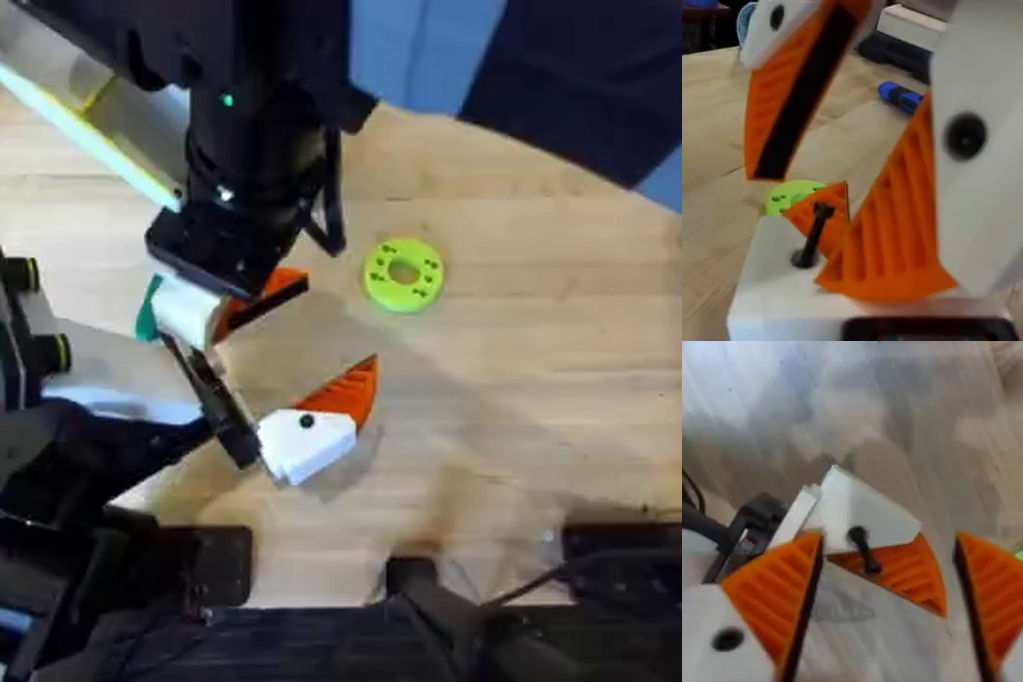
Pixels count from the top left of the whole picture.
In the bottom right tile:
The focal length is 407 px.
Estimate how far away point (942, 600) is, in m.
0.22
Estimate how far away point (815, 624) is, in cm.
41.6
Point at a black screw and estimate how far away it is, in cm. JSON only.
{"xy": [863, 550], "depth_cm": 20.2}
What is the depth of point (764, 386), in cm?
33.9
